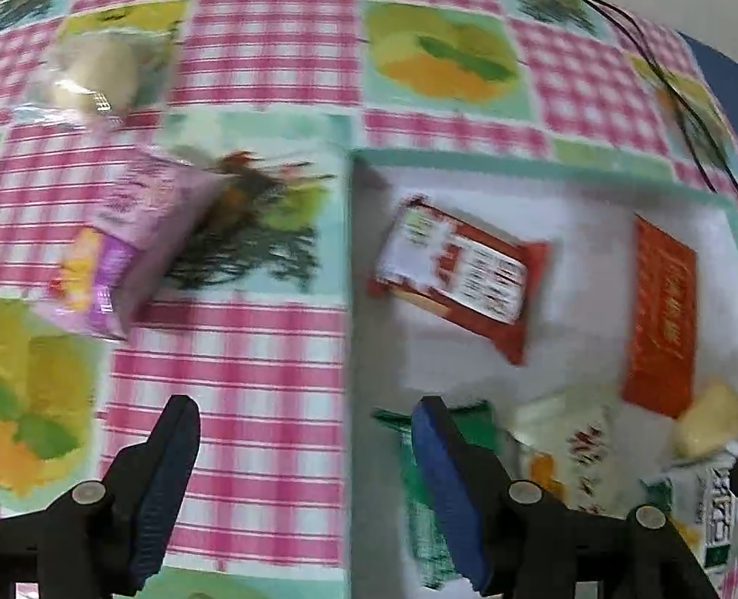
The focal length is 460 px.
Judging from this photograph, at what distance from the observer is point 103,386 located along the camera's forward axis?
189 mm

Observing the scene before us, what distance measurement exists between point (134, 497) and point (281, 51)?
0.284m

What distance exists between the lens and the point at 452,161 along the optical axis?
0.227m

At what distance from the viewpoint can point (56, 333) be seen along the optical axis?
0.634 feet

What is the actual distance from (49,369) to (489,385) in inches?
8.69

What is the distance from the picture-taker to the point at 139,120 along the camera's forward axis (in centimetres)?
24.1

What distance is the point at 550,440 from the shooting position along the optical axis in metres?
0.188

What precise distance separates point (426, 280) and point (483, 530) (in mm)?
136

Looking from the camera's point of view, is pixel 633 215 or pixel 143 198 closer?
pixel 143 198

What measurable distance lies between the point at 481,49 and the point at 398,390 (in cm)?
24.9

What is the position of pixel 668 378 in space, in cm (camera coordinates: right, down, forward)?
(17.3, 4.5, 21.7)

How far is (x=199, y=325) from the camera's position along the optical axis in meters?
0.207

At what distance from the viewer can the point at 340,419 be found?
7.93 inches

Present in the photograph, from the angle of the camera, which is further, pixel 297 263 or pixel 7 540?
pixel 297 263

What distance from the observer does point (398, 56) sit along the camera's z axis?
278 millimetres

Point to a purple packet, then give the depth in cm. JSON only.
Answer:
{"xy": [135, 240], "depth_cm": 17.7}

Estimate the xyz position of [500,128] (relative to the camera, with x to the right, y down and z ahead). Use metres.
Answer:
(0.087, -0.108, 0.270)

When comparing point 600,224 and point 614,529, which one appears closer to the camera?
point 614,529
